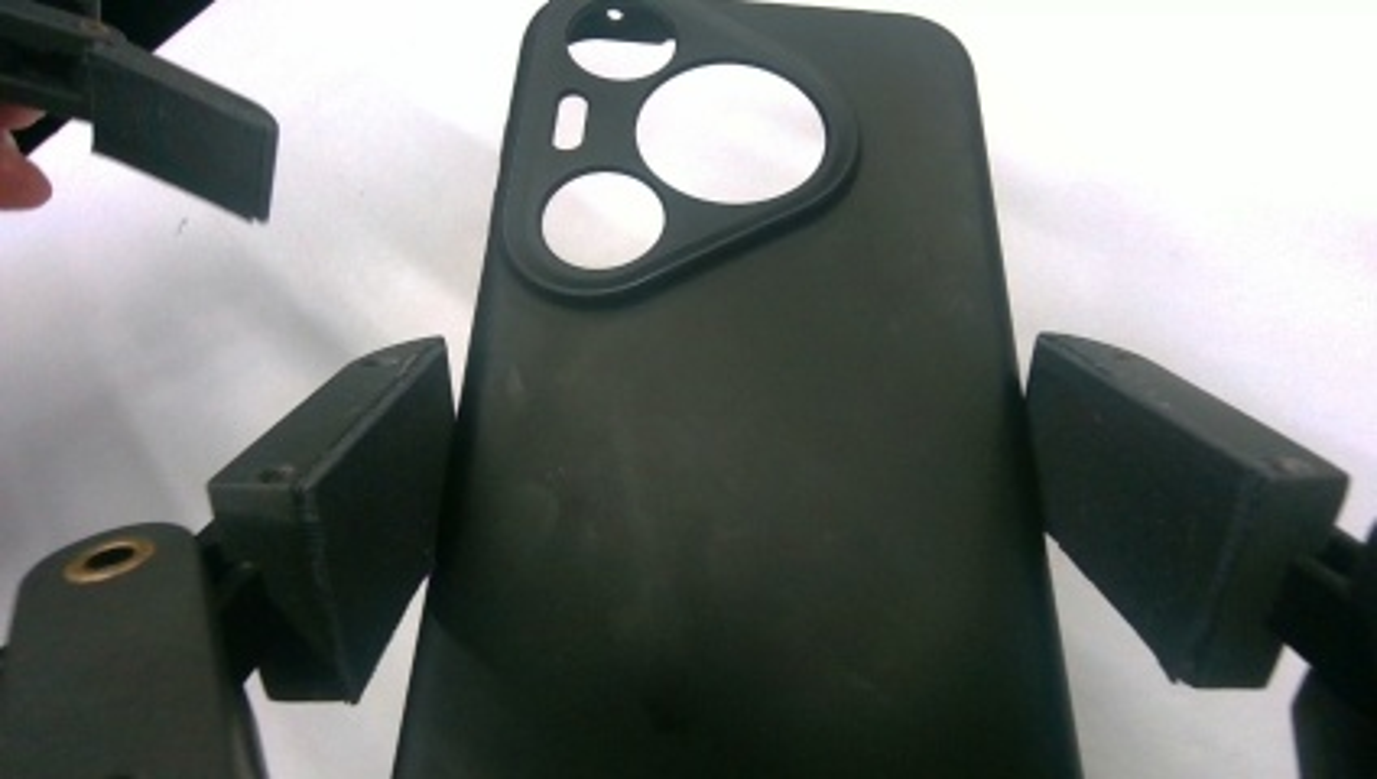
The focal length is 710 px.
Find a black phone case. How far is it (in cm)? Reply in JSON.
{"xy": [742, 592], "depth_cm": 8.1}
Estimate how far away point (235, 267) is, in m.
0.268
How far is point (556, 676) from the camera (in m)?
0.078
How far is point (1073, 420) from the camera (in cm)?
8.3
